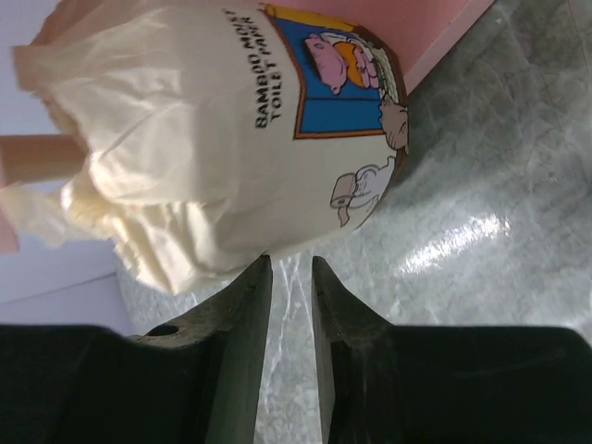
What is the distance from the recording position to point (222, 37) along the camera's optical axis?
10.8cm

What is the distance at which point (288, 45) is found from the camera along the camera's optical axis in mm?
121

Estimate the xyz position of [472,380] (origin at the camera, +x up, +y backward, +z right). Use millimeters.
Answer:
(-14, -31, 14)

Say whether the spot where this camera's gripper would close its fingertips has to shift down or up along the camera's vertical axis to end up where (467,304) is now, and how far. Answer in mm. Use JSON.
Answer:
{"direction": "down", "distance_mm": 27}

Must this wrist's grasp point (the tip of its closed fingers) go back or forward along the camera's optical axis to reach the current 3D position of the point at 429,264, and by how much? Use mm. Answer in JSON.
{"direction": "forward", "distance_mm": 58}

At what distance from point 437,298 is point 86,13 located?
20.3 cm

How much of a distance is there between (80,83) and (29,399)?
97 millimetres

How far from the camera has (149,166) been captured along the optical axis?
4.08 inches

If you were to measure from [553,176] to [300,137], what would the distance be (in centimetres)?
11.1

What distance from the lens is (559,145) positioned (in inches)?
5.88

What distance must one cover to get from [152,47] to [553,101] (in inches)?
6.01

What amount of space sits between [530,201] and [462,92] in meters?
0.061

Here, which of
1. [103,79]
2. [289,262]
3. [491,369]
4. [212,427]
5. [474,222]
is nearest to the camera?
[491,369]

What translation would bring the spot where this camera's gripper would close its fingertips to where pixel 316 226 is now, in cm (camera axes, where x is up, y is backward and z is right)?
(1.6, -0.5, 1.1)

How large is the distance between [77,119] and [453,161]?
16.4cm

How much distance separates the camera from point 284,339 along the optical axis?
0.342m

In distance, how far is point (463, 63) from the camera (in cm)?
17.3

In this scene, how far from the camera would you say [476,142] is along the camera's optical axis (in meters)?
0.175

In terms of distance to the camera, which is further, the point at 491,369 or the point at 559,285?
the point at 559,285

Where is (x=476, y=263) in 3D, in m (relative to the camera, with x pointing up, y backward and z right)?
(-0.022, -0.185, 0.089)

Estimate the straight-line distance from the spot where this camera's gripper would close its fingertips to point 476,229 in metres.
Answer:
0.100

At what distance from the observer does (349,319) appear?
0.083m

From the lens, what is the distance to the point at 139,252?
125 millimetres

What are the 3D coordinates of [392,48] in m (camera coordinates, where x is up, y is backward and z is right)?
(0.080, -0.169, 0.042)

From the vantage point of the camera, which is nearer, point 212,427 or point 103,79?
point 212,427

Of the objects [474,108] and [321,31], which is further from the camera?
[474,108]

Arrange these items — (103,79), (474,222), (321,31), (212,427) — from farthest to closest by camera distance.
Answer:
(474,222) > (321,31) > (103,79) > (212,427)
